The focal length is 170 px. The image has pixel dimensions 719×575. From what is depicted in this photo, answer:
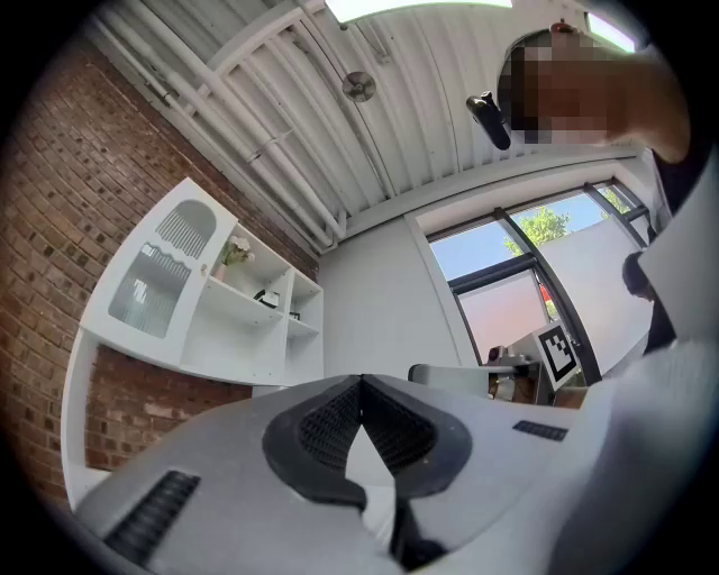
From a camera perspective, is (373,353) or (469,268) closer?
(373,353)

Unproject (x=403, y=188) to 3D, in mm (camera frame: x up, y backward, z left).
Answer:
(1084, -1674, -473)

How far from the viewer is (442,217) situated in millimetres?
1653

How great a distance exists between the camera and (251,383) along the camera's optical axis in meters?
0.568

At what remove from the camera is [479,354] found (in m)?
1.079

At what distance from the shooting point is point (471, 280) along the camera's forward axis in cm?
136.1

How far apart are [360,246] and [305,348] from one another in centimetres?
118.8

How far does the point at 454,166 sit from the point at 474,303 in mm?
1436

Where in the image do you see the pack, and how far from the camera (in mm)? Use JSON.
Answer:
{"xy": [267, 297], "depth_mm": 735}

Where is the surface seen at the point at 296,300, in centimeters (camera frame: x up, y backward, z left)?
(-10.4, -125.5, 49.7)

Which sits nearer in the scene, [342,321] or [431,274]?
[431,274]

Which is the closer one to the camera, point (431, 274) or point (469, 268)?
point (431, 274)

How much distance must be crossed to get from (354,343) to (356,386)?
1.242m

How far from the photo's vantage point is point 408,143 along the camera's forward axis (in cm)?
127.4

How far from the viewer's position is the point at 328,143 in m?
1.244

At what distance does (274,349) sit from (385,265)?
3.678 ft

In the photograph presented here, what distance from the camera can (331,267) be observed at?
1.828m

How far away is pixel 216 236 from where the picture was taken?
0.560m
